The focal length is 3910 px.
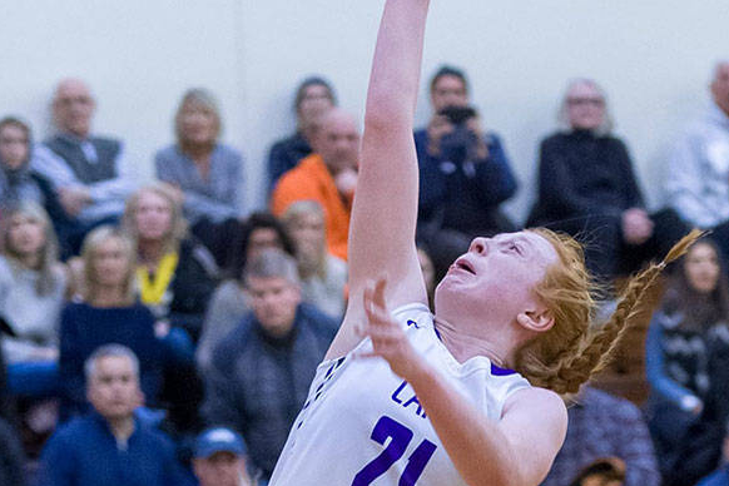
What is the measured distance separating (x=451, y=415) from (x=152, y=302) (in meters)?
11.6

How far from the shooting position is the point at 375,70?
620 cm

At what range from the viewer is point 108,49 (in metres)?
20.7

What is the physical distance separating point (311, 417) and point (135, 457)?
875 centimetres

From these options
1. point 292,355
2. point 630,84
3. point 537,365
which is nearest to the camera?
point 537,365

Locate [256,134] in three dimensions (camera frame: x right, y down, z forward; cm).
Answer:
(-57, -57, 2071)

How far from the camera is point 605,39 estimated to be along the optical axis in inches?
862

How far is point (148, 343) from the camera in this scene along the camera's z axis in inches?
621

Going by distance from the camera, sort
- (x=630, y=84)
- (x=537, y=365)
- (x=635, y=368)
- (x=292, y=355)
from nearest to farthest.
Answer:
(x=537, y=365)
(x=292, y=355)
(x=635, y=368)
(x=630, y=84)

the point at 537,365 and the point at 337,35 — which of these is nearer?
the point at 537,365

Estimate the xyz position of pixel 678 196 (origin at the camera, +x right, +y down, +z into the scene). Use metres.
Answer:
(1.64, -0.24, 20.35)

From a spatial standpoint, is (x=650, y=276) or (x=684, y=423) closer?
(x=650, y=276)

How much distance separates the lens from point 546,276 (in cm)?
619

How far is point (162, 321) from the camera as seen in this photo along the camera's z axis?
53.2 feet

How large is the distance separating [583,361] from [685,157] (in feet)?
46.9

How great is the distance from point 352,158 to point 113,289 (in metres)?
2.82

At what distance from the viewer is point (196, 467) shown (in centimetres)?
1462

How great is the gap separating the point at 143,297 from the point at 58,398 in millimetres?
990

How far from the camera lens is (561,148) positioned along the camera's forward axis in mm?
20079

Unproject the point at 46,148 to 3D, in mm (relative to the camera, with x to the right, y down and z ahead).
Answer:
(-1565, -467, 19366)

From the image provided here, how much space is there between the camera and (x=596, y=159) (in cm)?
2004

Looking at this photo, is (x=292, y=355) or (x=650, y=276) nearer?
(x=650, y=276)

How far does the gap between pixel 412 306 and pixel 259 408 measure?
9.07m
